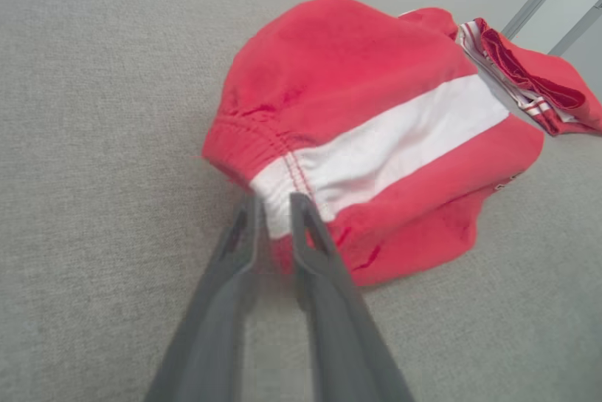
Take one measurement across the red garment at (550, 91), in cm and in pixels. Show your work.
Real span ~ 20.0 cm
Endpoints: (478, 18), (593, 134)
Span in pixels = sqrt((593 - 478)**2 + (134 - 18)**2) = 163 px
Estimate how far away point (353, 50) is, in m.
0.155
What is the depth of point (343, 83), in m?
0.144
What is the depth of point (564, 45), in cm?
91.6
